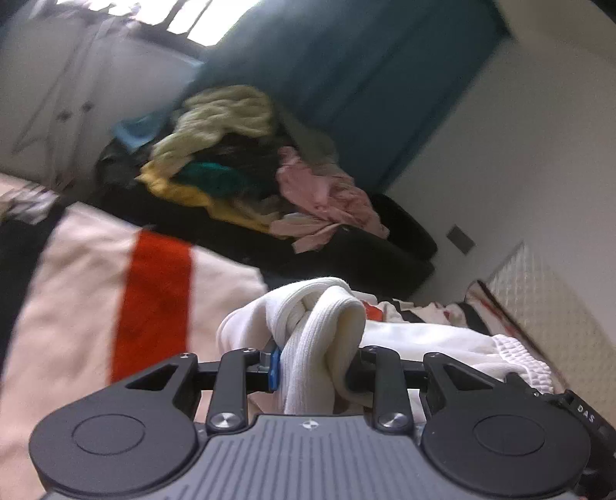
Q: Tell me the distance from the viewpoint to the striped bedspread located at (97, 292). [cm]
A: 28.5 cm
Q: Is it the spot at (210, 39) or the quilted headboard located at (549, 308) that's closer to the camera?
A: the quilted headboard located at (549, 308)
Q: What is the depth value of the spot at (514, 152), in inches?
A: 47.7 in
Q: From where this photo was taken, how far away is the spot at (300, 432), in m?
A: 0.058 m
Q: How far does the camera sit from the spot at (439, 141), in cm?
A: 166.2 cm
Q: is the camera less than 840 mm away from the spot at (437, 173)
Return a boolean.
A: false
